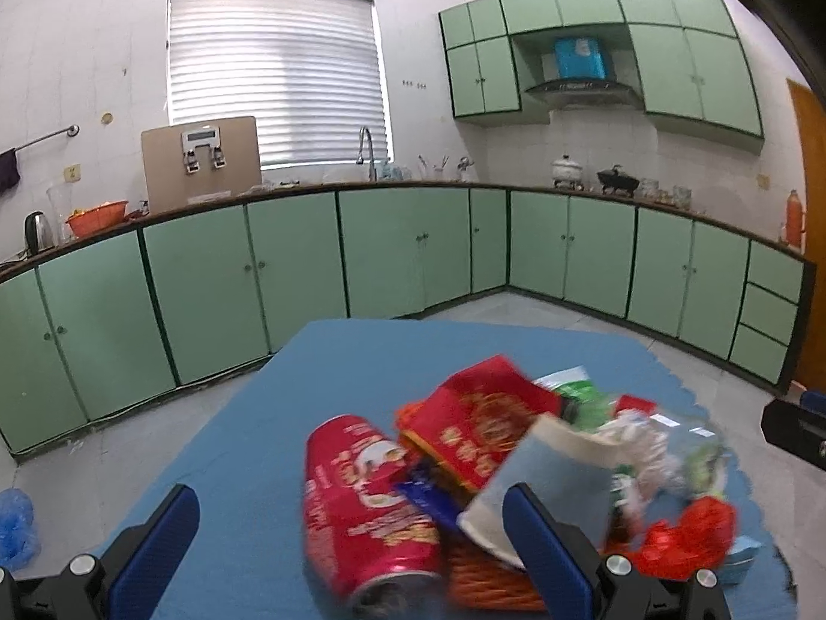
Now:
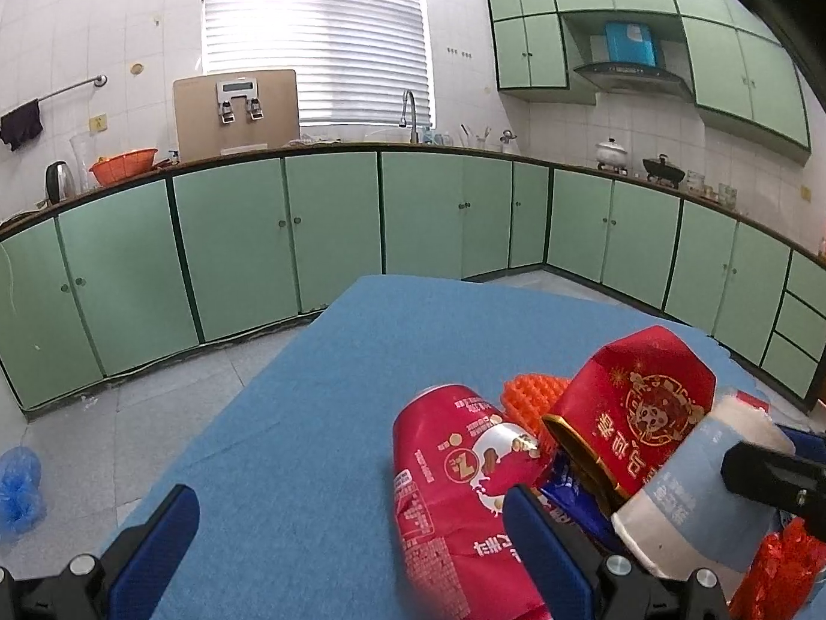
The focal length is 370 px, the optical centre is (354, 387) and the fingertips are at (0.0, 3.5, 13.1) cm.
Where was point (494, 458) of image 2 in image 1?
[372, 467]
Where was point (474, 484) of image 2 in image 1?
[358, 487]
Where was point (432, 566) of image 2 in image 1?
[324, 547]
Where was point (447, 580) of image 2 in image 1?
[330, 554]
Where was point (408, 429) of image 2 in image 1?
[313, 450]
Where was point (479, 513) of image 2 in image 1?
[357, 507]
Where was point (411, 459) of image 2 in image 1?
[314, 472]
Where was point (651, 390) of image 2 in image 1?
[493, 406]
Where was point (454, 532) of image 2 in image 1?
[339, 522]
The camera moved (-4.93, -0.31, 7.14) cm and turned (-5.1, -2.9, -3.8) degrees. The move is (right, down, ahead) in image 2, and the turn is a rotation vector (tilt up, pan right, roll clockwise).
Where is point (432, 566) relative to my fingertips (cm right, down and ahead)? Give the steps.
Same point in image 1: (324, 547)
Lens distortion: too large to triangulate
Depth ≈ 14.7 cm
Right of the camera ≈ 3.4 cm
Down from the camera ≈ 7.9 cm
From the fingertips = (right, down, depth) - fingertips = (3.4, 7.9, 14.7) - (0.0, 3.5, 13.1) = (3.4, 4.4, 1.6) cm
Between the fingers? no
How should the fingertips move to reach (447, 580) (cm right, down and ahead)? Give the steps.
Same point in image 1: (330, 554)
Lens distortion: too large to triangulate
Depth ≈ 13.6 cm
Right of the camera ≈ 3.9 cm
Down from the camera ≈ 8.1 cm
From the fingertips = (right, down, depth) - fingertips = (3.9, 8.1, 13.6) - (0.0, 3.5, 13.1) = (3.9, 4.6, 0.5) cm
Between the fingers? no
